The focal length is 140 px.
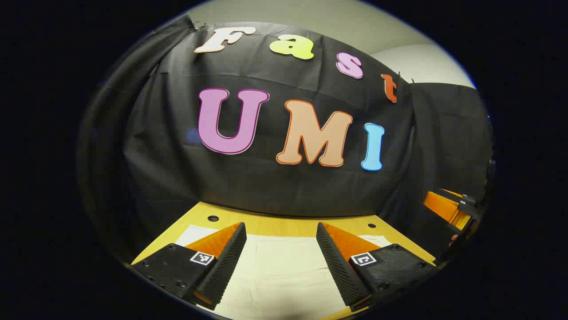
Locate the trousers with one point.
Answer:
(277,271)

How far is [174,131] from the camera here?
1.604 ft

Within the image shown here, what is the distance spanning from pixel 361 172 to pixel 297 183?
1.071 ft

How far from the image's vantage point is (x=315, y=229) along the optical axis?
0.58 meters

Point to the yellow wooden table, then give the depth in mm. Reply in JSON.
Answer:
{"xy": [275, 224], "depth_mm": 576}

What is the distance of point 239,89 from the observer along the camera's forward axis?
481 mm

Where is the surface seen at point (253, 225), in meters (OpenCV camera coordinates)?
(-0.128, 0.304, 0.539)

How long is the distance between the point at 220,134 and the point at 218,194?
0.31 metres

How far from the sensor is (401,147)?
59.9cm

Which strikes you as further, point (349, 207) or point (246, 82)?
point (349, 207)

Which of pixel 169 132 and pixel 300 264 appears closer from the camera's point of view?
pixel 300 264

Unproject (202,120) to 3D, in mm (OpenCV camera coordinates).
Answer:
(-334, -197, 496)

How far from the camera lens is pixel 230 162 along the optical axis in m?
0.56

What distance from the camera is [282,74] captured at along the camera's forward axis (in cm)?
48.2

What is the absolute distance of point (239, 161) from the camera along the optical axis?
0.56m

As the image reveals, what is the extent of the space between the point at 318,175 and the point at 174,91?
815 millimetres

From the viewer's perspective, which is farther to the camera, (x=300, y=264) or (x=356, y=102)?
(x=356, y=102)

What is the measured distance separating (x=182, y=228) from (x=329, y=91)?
867mm

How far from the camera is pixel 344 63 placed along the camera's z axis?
488mm
